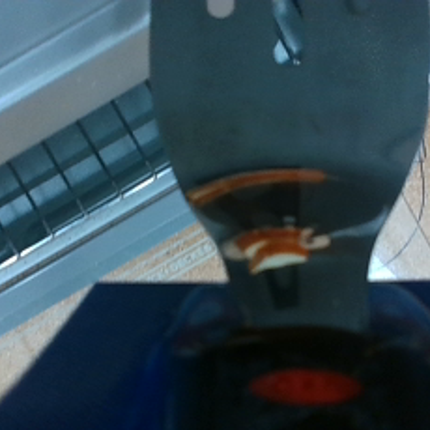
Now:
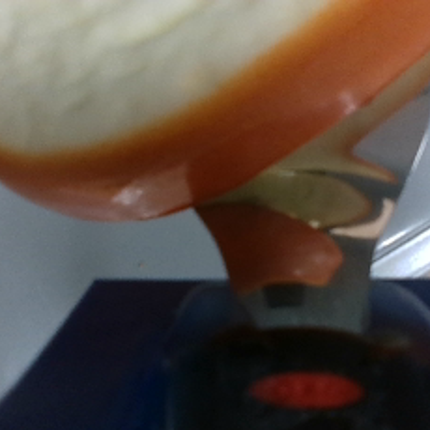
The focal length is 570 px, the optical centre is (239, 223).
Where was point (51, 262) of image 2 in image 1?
out of view
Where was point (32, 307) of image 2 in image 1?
out of view
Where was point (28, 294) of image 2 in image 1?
out of view
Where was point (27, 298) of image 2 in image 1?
out of view
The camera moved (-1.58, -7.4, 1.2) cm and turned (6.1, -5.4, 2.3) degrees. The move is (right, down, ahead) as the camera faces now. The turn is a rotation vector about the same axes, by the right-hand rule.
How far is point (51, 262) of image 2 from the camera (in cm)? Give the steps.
Match in image 1: out of view, so can't triangulate
Depth: about 14.8 cm
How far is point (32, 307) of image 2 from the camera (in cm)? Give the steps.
Match in image 1: out of view, so can't triangulate
Depth: about 14.8 cm
